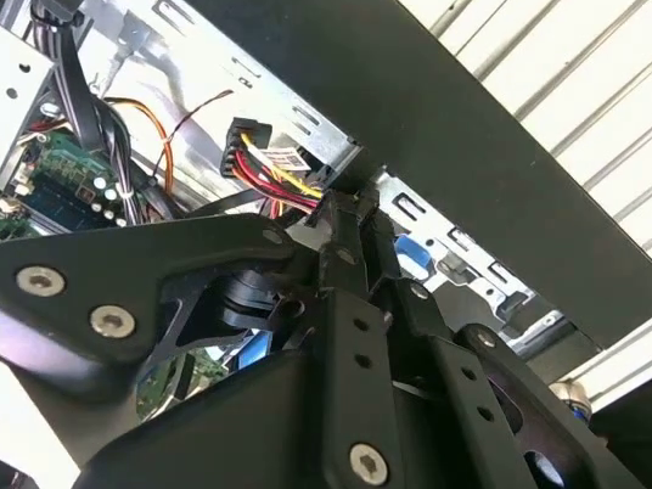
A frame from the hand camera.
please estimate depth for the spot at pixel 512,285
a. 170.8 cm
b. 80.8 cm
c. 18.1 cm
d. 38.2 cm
c

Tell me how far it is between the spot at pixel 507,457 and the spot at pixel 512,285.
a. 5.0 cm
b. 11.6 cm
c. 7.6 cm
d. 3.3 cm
b

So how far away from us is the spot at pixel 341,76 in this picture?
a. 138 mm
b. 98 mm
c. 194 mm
a

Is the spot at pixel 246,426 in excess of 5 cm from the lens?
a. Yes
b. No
a

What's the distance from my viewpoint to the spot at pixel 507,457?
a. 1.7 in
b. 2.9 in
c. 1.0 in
b

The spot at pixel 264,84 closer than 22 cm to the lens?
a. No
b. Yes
b

